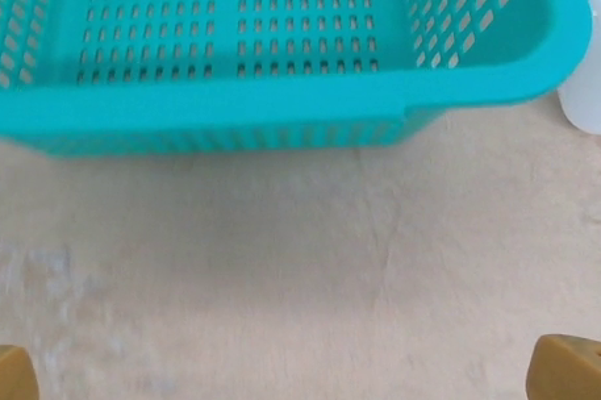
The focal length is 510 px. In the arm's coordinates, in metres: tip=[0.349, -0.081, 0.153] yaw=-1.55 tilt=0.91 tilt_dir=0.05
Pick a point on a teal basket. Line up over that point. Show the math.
Teal basket: pixel (62, 8)
Where the gripper would land: (290, 397)
Error right in the picture ≈ -0.130 m
Error up in the picture ≈ 0.209 m
Picture right, in the arm's axes = (cos(yaw), sin(yaw)) = (cos(-1.55), sin(-1.55)) = (0.021, -1.000)
Picture up, in the arm's axes = (-sin(yaw), cos(yaw)) = (1.000, 0.021)
Move = error right × picture right + error up × picture up = -0.130 × (0.021, -1.000) + 0.209 × (1.000, 0.021) = (0.206, 0.134) m
Goal = tip + move = (0.349, -0.081) + (0.206, 0.134) = (0.555, 0.053) m
Length of the move = √(0.206² + 0.134²) = 0.246 m
Lined up before moving (within 0.02 m)? 0.246 ≥ 0.02, so no
